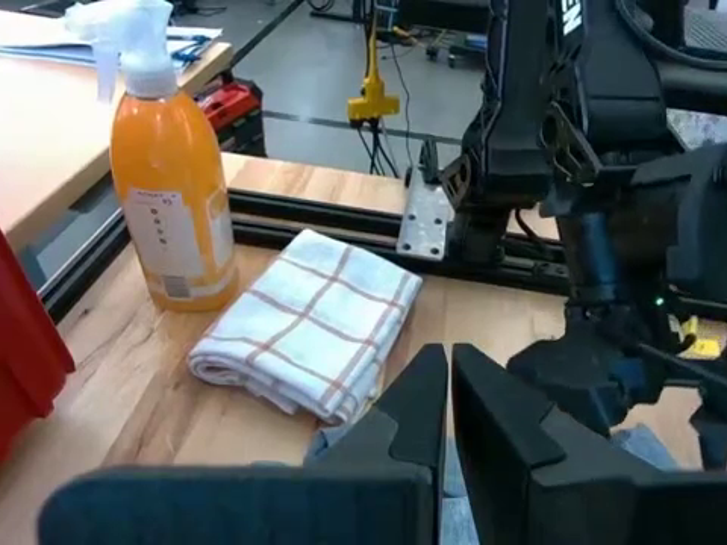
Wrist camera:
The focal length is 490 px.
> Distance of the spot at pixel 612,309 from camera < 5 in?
no
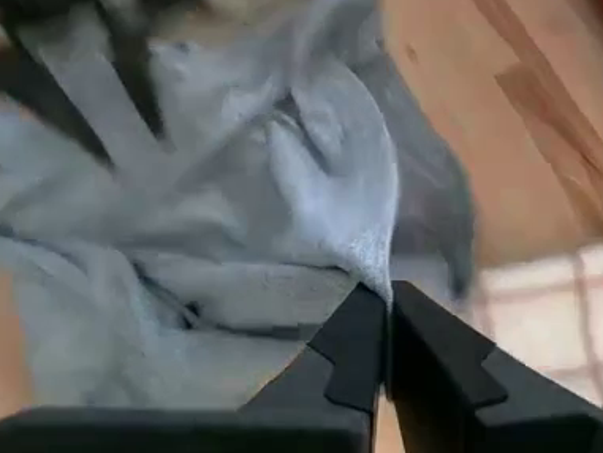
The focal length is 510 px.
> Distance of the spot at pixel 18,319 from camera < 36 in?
yes
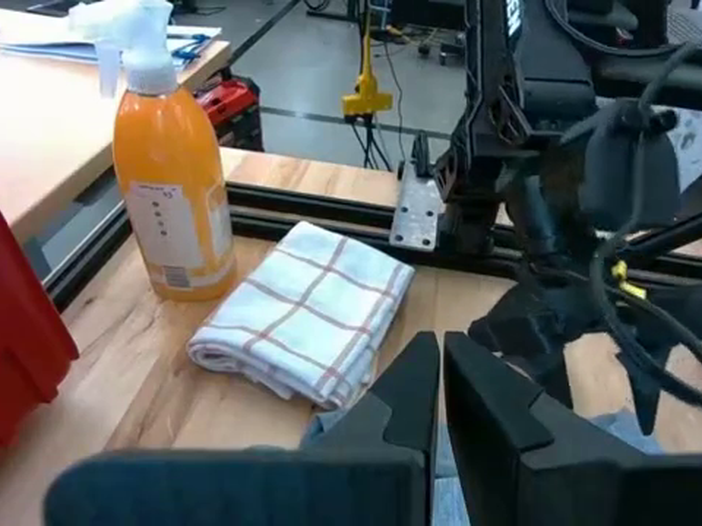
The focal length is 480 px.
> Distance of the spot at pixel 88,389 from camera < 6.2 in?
no
